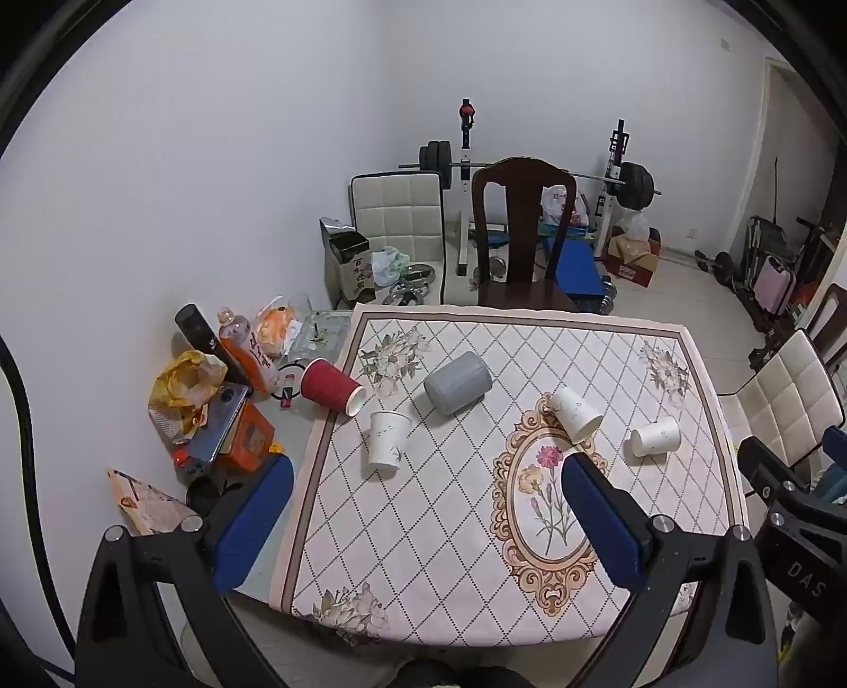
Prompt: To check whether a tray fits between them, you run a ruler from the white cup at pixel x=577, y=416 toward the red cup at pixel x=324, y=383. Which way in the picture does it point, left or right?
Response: left

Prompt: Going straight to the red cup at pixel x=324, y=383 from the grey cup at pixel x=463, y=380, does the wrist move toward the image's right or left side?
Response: left

